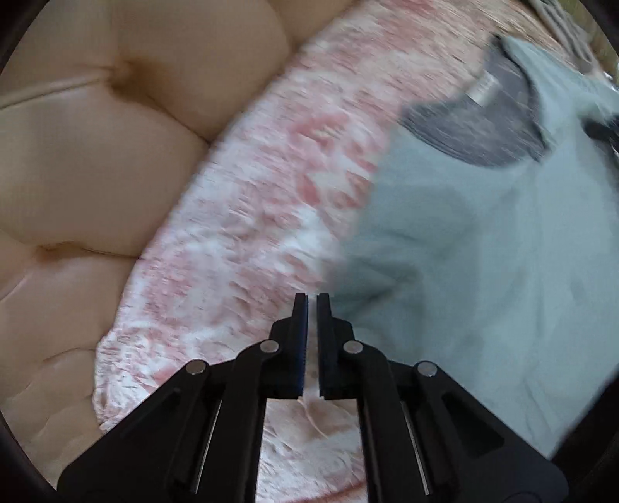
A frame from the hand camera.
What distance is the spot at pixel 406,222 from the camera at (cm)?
14.4

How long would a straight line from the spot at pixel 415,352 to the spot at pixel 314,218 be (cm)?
10.9

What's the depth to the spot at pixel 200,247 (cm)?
18.4

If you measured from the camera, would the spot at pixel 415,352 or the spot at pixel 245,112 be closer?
spot at pixel 415,352

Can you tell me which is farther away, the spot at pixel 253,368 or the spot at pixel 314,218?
spot at pixel 314,218

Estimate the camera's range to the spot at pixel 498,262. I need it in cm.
12.9

